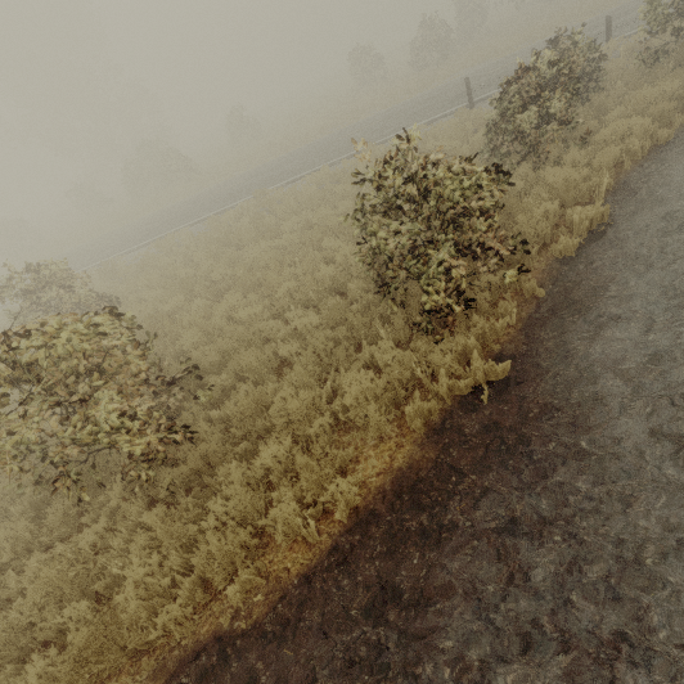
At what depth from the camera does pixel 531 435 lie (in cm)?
430

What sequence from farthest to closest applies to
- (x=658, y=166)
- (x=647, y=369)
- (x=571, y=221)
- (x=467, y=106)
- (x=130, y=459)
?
1. (x=467, y=106)
2. (x=658, y=166)
3. (x=571, y=221)
4. (x=130, y=459)
5. (x=647, y=369)

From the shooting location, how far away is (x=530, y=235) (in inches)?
270

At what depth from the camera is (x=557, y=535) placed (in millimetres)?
3449

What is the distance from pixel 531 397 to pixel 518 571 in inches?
78.8

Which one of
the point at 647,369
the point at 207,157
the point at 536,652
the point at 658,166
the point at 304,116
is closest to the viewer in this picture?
the point at 536,652

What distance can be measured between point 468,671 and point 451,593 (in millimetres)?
566

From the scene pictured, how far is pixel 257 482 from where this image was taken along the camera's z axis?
528cm

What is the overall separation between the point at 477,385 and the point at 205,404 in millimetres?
4371

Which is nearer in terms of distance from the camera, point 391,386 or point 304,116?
point 391,386

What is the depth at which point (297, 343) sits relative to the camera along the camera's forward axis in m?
7.01

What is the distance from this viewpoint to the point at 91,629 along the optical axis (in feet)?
12.4

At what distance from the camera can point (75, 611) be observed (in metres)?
4.34

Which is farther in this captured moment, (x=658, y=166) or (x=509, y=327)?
(x=658, y=166)

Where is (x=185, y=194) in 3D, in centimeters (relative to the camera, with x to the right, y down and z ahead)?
(-955, -902, 2662)

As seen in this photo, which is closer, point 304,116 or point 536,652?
point 536,652

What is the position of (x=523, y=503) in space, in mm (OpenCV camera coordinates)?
(1756, 1555, 3778)

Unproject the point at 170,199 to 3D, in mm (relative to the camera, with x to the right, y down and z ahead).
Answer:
(-11049, -9149, 28034)

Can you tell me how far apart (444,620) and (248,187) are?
1966 centimetres

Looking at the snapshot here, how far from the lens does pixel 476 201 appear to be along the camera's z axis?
5623mm

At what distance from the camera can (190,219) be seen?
1933cm

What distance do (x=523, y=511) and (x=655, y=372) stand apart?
7.29 ft
